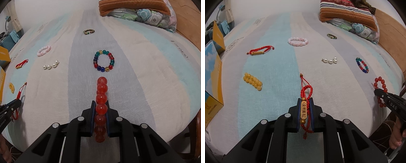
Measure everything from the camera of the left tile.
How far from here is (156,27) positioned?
440mm

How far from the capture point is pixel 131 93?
0.143 m

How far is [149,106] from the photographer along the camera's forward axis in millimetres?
126

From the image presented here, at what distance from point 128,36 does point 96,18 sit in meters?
0.478

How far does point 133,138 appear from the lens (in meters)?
0.048

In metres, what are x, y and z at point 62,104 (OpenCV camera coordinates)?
(-0.070, 0.043, 0.135)

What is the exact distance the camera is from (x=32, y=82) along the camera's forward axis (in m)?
0.169

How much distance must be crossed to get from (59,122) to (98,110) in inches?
3.25

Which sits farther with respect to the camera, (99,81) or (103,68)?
(103,68)

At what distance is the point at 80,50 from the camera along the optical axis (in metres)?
0.227

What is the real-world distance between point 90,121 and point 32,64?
0.289 meters

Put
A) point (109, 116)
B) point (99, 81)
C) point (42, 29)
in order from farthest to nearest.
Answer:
1. point (42, 29)
2. point (99, 81)
3. point (109, 116)

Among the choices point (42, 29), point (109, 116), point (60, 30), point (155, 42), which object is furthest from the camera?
point (42, 29)

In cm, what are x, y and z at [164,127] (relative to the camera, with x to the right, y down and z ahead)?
(11.8, 8.3, 9.7)

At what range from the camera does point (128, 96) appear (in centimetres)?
14.1

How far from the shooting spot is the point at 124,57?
200 millimetres

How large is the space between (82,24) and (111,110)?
1.932 feet

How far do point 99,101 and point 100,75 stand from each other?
7.9 centimetres

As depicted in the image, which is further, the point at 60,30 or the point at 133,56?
the point at 60,30

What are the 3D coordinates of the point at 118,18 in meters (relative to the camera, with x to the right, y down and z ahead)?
(0.161, -0.564, 0.556)

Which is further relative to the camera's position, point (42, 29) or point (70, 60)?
point (42, 29)

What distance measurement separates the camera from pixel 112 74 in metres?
0.171

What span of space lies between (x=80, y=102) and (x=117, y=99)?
6.3 cm
